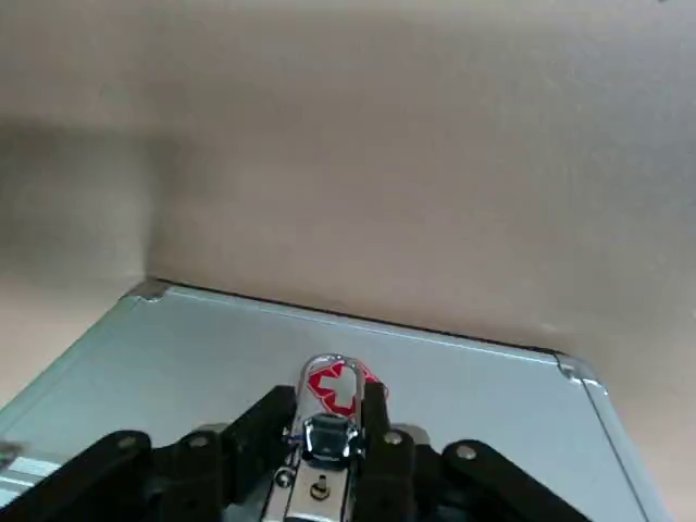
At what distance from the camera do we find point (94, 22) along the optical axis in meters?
0.173

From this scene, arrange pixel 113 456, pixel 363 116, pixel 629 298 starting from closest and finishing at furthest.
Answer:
1. pixel 113 456
2. pixel 363 116
3. pixel 629 298

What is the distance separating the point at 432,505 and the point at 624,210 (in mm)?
150

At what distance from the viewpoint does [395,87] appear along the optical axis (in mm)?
169

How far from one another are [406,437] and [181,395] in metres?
0.099

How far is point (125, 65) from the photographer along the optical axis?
0.180 meters

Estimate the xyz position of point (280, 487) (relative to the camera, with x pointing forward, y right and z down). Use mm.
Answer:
(128, -21, 68)

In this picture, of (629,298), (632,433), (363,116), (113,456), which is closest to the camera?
(113,456)

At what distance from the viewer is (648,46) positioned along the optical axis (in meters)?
0.150

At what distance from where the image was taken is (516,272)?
0.659ft

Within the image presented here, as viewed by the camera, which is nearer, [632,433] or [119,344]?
[119,344]

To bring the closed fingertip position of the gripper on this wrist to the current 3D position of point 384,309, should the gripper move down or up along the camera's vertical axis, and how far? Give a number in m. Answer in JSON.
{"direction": "up", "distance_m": 0.028}

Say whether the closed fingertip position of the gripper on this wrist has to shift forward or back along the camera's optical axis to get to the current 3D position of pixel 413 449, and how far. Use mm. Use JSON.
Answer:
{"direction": "back", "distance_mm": 51}

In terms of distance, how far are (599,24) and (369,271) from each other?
0.135m

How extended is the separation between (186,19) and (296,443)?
0.167m

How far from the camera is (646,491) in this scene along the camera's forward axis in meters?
0.153

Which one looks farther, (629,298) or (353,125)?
(629,298)

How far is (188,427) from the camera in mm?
153

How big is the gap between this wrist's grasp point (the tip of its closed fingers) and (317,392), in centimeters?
1.5

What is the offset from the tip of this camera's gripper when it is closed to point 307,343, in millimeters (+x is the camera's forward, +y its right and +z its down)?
(44, -12, -15)

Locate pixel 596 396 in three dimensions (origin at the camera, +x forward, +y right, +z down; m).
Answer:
(0.192, 0.113, 0.059)

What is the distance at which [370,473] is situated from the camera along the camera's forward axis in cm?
8.8

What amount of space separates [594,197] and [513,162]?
1.50 inches

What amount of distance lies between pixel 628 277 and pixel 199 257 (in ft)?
0.691

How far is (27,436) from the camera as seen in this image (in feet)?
0.469

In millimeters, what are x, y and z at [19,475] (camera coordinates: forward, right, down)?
(133, -105, 66)

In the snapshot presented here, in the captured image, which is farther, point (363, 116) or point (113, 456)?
point (363, 116)
